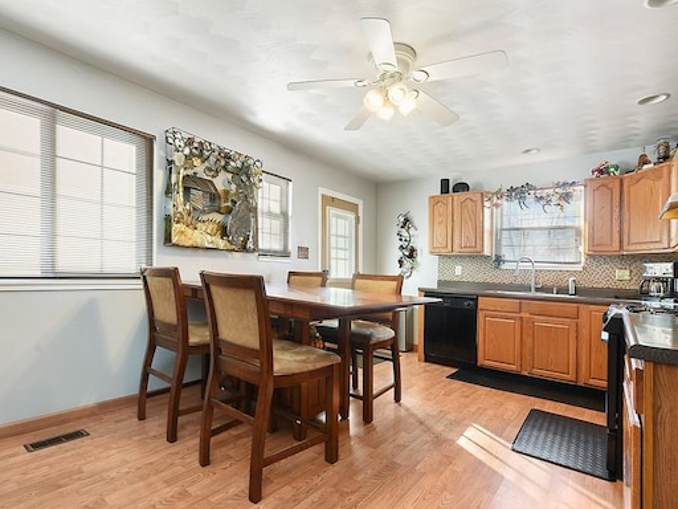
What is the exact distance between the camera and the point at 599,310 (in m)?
3.33

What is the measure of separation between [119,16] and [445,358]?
13.1 feet

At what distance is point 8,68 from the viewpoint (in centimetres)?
216

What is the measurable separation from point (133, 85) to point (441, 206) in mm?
3474

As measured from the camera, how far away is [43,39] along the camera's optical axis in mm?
2200

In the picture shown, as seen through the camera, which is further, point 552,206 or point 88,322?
point 552,206

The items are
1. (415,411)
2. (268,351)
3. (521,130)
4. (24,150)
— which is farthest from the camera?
(521,130)

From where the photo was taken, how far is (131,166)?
2.78 metres

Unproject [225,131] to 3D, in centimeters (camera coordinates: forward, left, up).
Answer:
(341, 104, 112)

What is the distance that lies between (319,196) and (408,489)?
11.0 feet

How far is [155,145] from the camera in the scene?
113 inches

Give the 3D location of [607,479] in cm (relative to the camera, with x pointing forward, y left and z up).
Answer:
(195, -137, -115)

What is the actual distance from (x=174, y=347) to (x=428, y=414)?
184 cm

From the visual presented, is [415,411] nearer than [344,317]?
No

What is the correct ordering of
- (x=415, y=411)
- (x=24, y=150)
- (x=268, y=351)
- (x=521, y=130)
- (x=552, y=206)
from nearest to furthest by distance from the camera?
(x=268, y=351)
(x=24, y=150)
(x=415, y=411)
(x=521, y=130)
(x=552, y=206)

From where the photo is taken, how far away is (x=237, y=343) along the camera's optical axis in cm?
183

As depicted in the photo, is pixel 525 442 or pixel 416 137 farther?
pixel 416 137

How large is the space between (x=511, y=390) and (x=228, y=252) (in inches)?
113

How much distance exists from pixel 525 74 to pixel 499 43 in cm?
47

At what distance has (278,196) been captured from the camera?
4041 millimetres

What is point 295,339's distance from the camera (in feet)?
7.89

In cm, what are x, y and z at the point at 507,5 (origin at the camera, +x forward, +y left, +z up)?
(184, -81, 119)

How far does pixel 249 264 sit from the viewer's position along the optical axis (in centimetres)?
362
